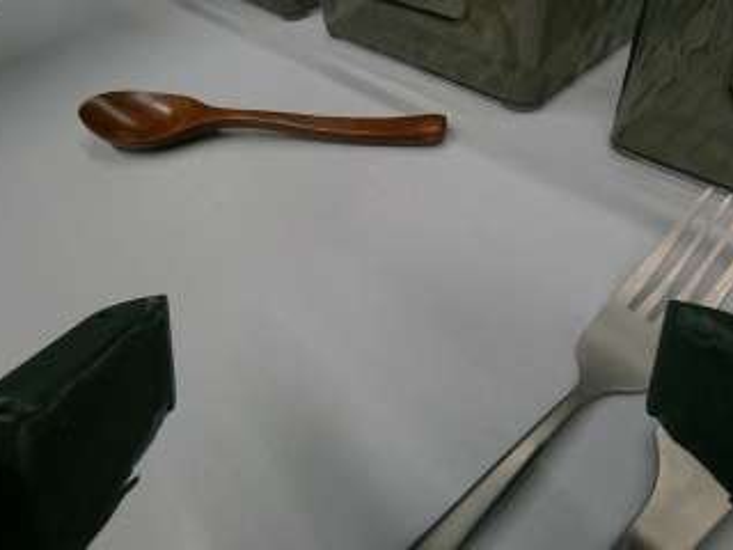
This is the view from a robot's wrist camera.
From the viewpoint of this shot, is the fork at <665, 285> under 8 cm away? (Y/N)
=> N
From the viewpoint of this shot, is the spot at pixel <335, 60> under 10 cm away? (Y/N)
=> N
From the viewpoint of this shot, is the spot at pixel <342, 379> under 7 cm away? (Y/N)
=> N
From the viewpoint of this shot, is the spot at pixel <686, 152> under 8.2 cm away? (Y/N)
=> N
From the viewpoint of this shot, is the spot at pixel <713, 340> under 14 cm away? (Y/N)
=> Y
From the viewpoint of this shot, is the spot at pixel <598, 514> under 20 cm away? (Y/N)
=> Y
